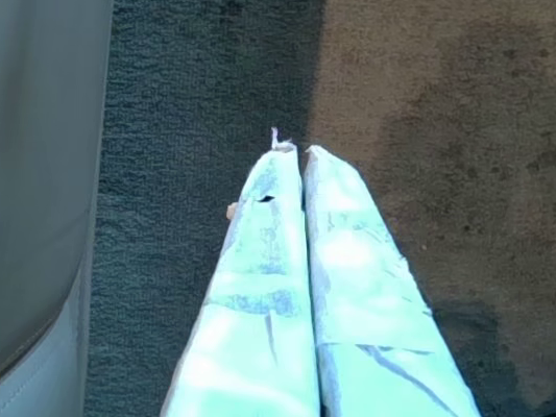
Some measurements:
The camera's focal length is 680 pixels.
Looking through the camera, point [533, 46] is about 52.1 centimetres away.
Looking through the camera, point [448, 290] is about 54.8 centimetres away.
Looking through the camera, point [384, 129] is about 52.7 centimetres away.
